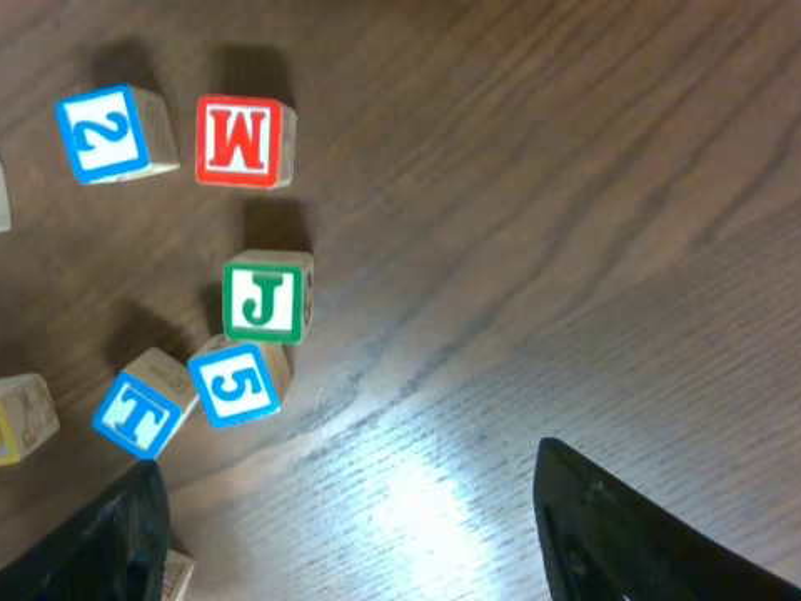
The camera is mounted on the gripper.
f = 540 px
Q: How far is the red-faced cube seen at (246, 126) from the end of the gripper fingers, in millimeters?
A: Around 136 millimeters.
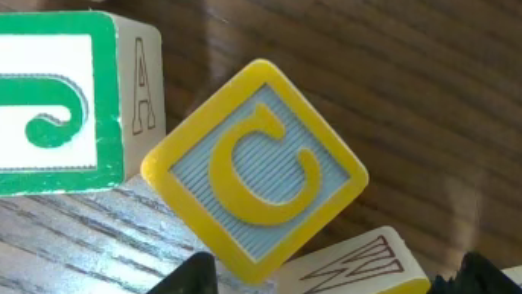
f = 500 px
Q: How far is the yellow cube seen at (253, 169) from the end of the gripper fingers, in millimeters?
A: Around 28 millimeters.
